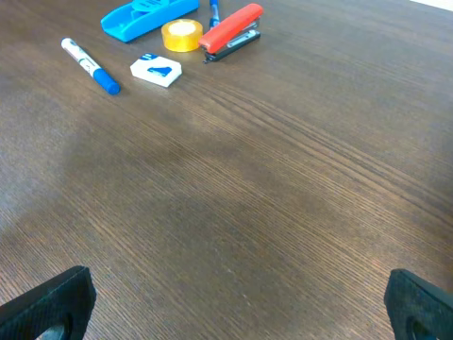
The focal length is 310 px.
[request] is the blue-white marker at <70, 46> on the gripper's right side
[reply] no
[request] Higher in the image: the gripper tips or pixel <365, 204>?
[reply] pixel <365, 204>
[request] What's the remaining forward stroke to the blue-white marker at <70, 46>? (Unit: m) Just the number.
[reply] 0.342
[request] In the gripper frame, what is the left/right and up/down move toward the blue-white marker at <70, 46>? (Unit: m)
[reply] left 0.219, up 0.052
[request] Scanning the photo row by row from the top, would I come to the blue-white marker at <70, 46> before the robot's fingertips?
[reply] yes
